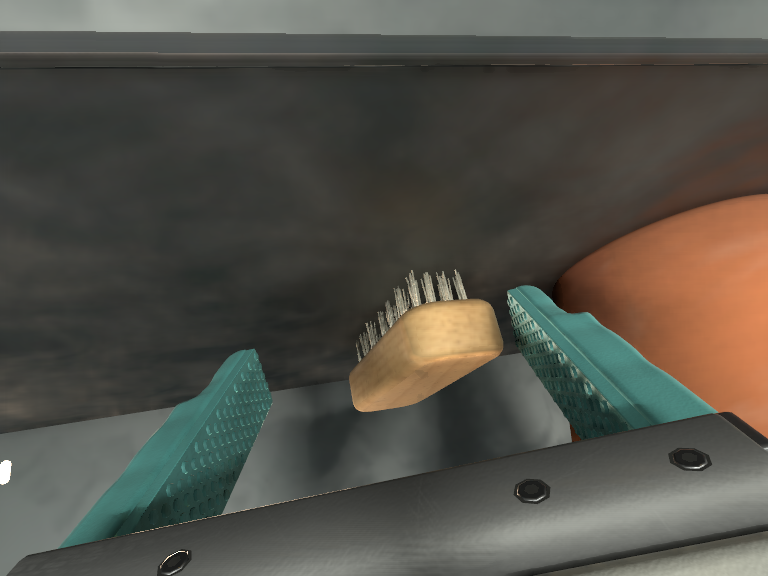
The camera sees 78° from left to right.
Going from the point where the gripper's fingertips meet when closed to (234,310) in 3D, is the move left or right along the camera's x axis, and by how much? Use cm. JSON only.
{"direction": "left", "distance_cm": 5.5}

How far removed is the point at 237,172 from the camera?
0.337ft

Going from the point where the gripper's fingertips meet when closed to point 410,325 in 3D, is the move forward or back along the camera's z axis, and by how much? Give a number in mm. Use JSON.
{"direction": "back", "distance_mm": 26}

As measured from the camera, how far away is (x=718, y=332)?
14.5 centimetres

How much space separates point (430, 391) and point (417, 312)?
6.3 centimetres

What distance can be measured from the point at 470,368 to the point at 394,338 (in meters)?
0.032

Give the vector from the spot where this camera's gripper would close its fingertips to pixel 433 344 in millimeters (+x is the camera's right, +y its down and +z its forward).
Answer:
(15, -5, -32)

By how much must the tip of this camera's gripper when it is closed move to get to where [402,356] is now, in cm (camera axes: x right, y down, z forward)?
(0.6, 0.0, -2.2)

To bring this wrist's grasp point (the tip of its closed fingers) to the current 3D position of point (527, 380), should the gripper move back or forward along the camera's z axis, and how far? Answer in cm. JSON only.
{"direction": "forward", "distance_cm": 15.1}

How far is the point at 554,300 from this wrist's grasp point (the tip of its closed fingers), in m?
0.082

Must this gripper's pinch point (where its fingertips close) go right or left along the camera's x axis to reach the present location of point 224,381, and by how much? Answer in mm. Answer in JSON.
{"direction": "left", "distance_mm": 54}

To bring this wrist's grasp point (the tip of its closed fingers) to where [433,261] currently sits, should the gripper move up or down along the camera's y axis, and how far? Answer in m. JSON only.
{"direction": "up", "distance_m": 0.032}

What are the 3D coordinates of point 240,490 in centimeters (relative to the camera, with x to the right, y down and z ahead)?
(-8.4, 11.8, 27.8)

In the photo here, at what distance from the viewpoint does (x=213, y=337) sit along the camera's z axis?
192 mm

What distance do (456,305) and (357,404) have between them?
8.2cm

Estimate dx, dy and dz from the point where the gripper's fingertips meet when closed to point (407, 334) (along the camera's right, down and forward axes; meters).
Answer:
(0.007, -0.008, -0.025)

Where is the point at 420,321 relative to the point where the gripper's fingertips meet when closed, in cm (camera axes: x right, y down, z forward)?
(1.1, -1.2, -2.8)

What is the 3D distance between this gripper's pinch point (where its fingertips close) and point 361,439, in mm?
138

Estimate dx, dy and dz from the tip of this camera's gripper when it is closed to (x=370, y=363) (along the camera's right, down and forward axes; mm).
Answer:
(-6, 8, 10)

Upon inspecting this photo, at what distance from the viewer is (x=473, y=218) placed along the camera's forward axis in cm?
14.2
